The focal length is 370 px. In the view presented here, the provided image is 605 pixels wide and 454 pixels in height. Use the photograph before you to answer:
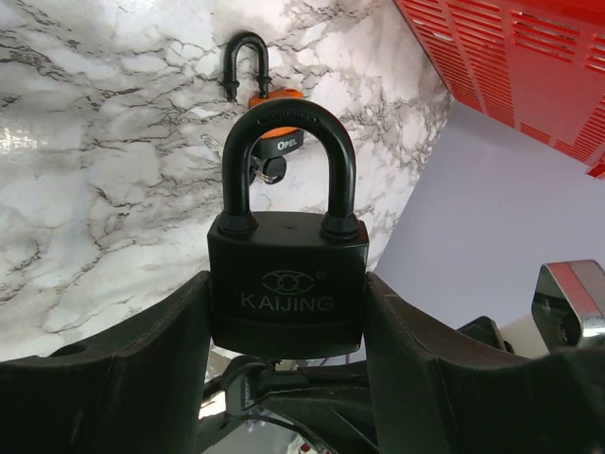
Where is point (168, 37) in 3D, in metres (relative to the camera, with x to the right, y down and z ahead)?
(-0.072, -0.102, 0.193)

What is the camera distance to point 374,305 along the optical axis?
11.0cm

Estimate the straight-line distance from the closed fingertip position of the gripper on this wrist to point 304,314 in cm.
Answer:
2.8

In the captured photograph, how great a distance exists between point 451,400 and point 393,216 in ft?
2.087

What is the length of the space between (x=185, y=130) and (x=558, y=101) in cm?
32.7

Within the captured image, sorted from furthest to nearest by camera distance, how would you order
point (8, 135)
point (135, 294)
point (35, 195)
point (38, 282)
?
point (135, 294) → point (38, 282) → point (35, 195) → point (8, 135)

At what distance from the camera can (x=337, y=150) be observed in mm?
111

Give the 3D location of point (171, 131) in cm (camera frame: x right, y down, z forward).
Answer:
(-8.1, -6.0, 22.3)

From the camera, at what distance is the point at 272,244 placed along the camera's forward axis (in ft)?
0.379

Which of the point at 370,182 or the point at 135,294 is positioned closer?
the point at 135,294

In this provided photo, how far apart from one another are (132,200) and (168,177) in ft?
0.088

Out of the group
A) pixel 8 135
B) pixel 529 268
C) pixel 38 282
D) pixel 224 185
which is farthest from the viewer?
pixel 529 268

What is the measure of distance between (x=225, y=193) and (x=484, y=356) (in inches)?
3.37

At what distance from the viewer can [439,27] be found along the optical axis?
323mm

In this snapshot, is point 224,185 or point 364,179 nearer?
point 224,185

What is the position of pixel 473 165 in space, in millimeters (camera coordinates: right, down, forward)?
(303, -118, 664)

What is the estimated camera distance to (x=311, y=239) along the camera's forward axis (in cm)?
11.9

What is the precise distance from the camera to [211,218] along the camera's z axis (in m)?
0.290

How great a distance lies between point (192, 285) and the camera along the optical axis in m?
0.124

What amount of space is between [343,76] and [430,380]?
32.0 centimetres

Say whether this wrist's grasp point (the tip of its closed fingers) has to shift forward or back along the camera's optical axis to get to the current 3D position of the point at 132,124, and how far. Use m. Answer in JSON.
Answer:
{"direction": "forward", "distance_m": 0.052}

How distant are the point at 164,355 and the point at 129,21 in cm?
16.4

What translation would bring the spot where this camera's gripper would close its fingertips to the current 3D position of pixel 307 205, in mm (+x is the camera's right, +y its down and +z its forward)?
(9, -47, 254)

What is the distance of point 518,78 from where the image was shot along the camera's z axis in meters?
0.332

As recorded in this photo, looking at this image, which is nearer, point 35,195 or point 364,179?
point 35,195

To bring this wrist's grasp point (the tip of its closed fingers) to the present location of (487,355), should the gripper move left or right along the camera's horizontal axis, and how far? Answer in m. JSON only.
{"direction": "right", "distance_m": 0.040}

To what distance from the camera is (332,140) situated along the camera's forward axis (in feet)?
0.359
